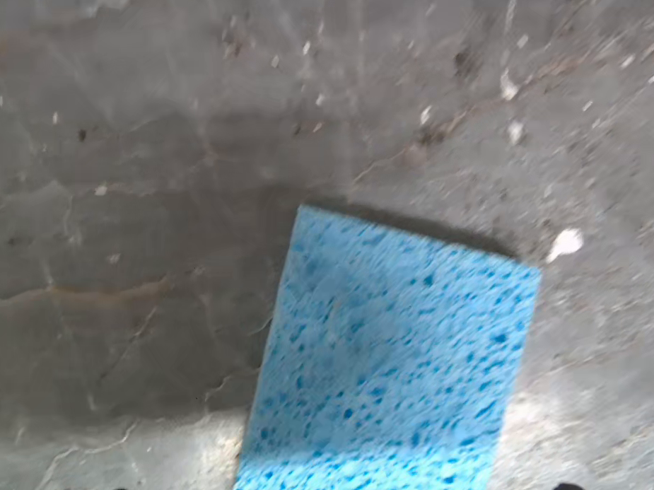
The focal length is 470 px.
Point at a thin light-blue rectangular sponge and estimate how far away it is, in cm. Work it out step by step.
Location: (400, 321)
Endpoints: (250, 420), (488, 478)
Span in pixels = √((488 - 250)² + (478 - 420)²) = 245 px
Physical span ≈ 7.4 cm
Depth = focal length × physical span / span in pixels = 470 × 7.4 / 245 = 14.2 cm
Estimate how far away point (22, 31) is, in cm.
13.3
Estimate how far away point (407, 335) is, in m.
0.14
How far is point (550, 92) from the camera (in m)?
0.15
